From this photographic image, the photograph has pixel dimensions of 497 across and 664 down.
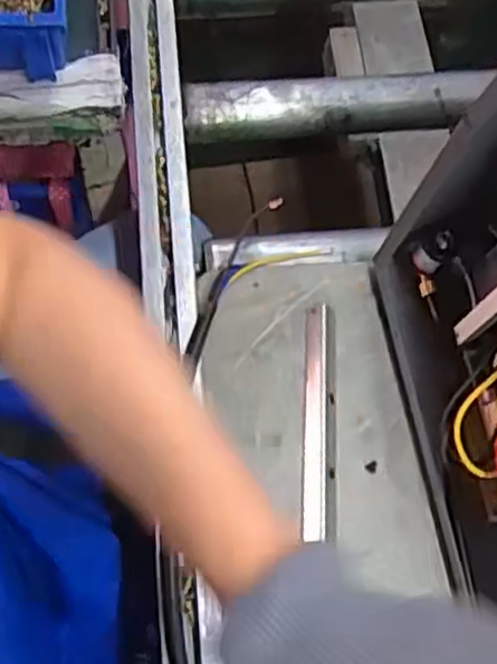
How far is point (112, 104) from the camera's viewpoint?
573 millimetres

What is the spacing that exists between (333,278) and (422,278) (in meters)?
0.065

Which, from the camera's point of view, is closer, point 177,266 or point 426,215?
point 426,215

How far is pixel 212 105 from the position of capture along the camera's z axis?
63.2 centimetres

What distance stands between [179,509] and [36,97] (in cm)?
40.9

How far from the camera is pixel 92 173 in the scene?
0.645 meters

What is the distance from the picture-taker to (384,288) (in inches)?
22.16

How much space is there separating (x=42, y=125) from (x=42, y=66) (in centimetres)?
4.5

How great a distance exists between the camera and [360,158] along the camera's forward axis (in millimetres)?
932

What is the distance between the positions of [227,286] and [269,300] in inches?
1.29

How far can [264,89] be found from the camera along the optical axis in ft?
2.100

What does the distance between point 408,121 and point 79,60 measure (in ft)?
0.945

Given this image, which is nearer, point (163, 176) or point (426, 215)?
point (426, 215)

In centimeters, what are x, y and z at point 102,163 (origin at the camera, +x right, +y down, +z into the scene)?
(-12.6, -14.5, 63.3)

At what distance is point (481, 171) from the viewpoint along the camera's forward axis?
1.521 ft

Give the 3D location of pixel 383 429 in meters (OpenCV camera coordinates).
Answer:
(0.093, 0.068, 0.542)

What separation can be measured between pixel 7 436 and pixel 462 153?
1.196 ft

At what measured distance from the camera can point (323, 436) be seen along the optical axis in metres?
0.527

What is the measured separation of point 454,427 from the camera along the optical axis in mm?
450

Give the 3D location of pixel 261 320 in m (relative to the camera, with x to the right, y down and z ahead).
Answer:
(0.009, -0.009, 0.553)
